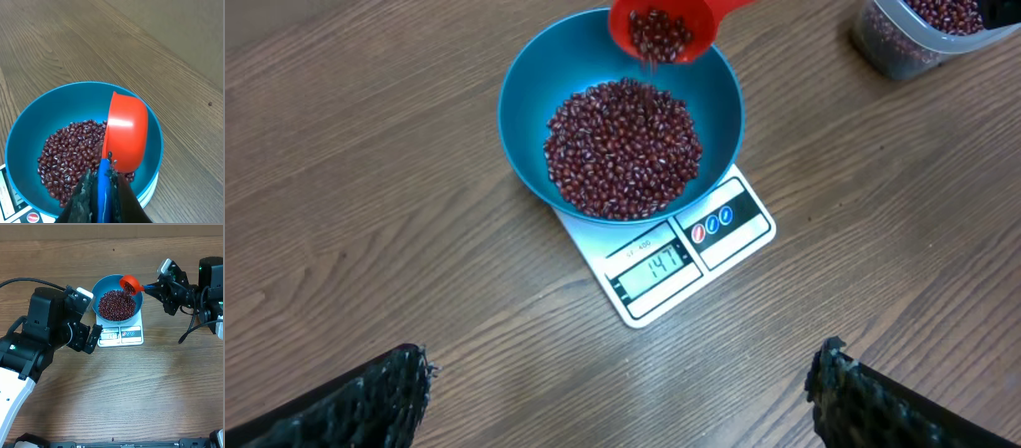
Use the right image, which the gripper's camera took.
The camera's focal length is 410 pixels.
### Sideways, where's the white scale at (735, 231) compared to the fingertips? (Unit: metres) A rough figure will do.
Right: 0.09 metres.

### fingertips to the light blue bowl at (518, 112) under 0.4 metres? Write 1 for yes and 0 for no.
1

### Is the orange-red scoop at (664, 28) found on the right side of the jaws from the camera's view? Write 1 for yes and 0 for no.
1

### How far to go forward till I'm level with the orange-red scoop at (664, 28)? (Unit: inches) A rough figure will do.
8 inches.

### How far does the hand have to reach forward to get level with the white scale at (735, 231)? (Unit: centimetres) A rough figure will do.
23 centimetres.

